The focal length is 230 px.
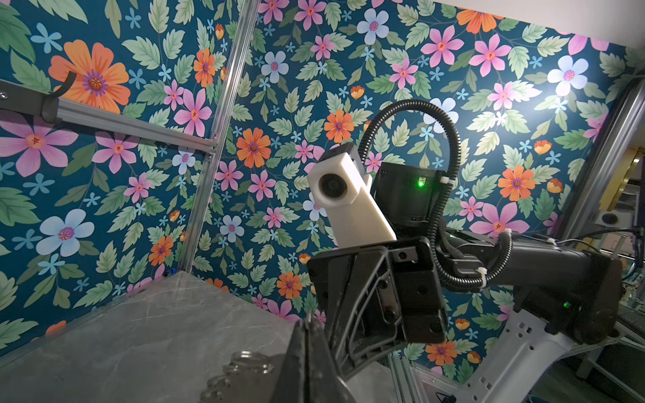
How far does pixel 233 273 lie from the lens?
0.787 metres

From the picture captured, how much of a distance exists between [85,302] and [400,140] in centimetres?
86.1

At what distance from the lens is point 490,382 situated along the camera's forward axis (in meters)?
0.365

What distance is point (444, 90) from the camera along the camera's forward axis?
2.045ft

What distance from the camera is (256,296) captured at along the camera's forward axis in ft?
2.559

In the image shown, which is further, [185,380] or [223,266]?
[223,266]

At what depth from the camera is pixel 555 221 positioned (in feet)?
1.987

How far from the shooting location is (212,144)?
714 mm

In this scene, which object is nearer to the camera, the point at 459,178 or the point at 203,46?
the point at 203,46

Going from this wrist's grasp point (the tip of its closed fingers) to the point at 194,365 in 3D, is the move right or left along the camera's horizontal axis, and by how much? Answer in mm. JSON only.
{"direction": "left", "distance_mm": 236}

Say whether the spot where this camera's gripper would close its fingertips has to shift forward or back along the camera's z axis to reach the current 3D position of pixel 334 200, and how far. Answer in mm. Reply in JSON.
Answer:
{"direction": "forward", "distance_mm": 84}

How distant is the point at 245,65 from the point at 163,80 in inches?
11.30

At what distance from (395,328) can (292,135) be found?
2.079 feet

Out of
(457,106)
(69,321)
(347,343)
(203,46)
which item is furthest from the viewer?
(457,106)

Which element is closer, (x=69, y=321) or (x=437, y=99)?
(x=69, y=321)

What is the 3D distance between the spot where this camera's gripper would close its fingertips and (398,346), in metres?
0.096

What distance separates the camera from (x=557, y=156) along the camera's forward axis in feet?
1.942

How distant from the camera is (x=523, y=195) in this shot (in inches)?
24.13

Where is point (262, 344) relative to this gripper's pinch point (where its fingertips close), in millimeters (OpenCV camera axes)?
(-118, 283, 480)

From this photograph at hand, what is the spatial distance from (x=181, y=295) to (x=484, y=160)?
36.15 inches

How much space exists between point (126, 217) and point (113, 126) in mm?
217

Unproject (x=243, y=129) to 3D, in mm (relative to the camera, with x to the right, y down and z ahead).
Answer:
(-216, -229, 737)

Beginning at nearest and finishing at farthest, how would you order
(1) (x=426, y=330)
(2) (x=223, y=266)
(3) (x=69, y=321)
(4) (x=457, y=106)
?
1. (1) (x=426, y=330)
2. (3) (x=69, y=321)
3. (4) (x=457, y=106)
4. (2) (x=223, y=266)

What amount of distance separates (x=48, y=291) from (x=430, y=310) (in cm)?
64.0

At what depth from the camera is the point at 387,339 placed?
148 millimetres

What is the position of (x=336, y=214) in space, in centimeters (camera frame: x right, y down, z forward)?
(2.2, 0.8, 18.5)

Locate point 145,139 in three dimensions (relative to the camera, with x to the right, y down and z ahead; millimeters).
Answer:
(-376, -140, 517)
